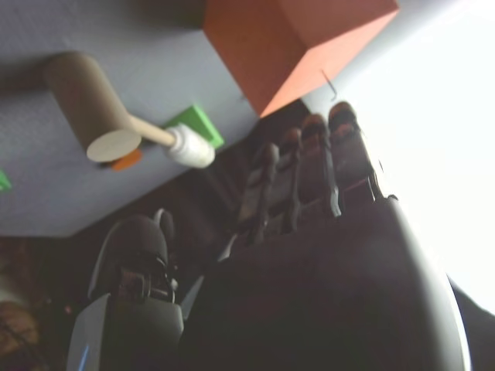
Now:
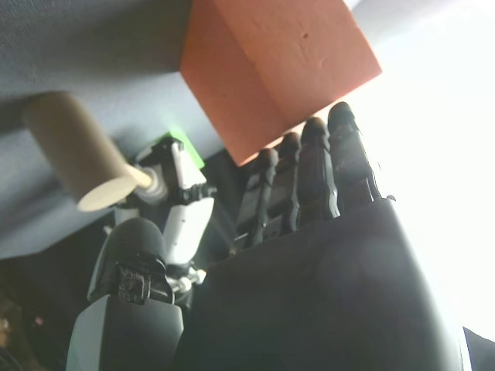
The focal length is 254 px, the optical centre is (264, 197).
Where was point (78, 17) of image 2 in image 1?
out of view
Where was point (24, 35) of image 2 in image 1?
out of view
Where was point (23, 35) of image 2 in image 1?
out of view
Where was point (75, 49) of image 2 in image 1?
out of view
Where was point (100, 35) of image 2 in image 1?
out of view
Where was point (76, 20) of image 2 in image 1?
out of view
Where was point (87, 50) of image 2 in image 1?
out of view
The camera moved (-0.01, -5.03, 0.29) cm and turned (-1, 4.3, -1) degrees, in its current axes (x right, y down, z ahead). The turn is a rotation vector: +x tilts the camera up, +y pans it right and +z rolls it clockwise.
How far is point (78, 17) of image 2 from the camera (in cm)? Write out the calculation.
Same point in image 1: out of view, so can't triangulate
Depth by eye: about 12.6 cm
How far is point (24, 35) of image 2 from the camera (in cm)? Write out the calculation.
Same point in image 1: out of view, so can't triangulate
Depth by eye: about 11.7 cm
